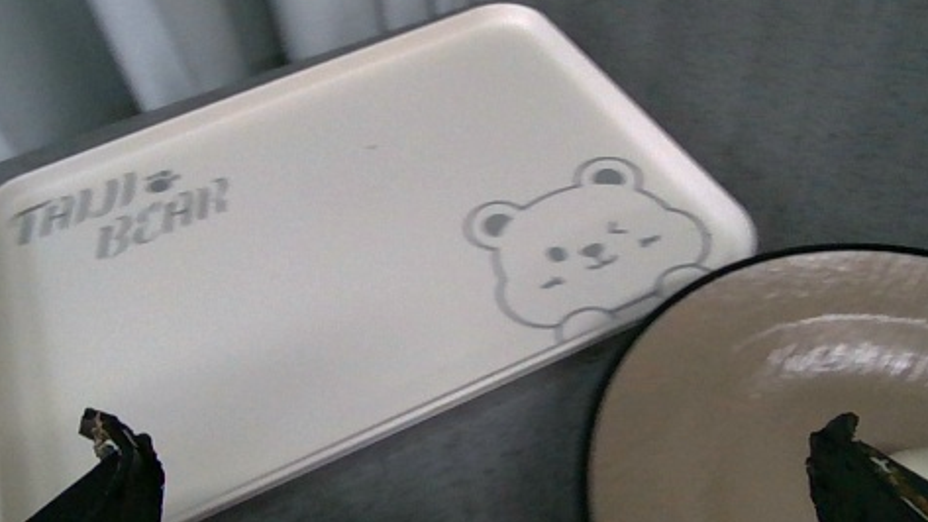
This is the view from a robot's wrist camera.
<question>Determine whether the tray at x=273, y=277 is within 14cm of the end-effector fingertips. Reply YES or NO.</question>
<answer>NO</answer>
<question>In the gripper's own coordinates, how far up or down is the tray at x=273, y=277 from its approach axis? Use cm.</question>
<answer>down: 13.8cm</answer>
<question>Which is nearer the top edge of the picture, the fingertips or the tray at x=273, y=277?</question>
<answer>the tray at x=273, y=277</answer>
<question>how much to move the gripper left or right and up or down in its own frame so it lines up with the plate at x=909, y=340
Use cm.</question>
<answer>right: 19.4cm, down: 10.3cm</answer>
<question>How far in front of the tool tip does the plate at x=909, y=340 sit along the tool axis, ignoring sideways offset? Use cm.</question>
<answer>about 18.3cm</answer>
